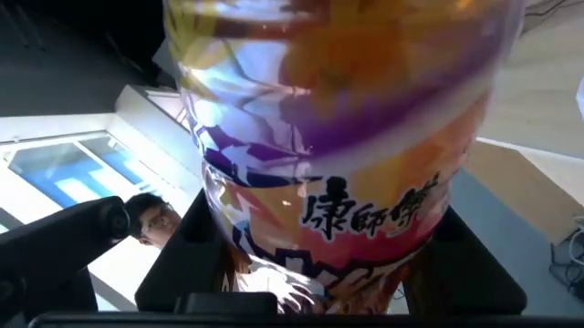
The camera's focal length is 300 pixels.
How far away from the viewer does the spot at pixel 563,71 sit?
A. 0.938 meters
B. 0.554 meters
B
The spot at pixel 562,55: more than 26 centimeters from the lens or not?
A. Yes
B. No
A
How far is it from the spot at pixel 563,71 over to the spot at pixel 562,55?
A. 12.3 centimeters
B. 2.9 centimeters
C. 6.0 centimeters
C
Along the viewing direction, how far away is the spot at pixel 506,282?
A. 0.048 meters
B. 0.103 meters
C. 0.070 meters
C
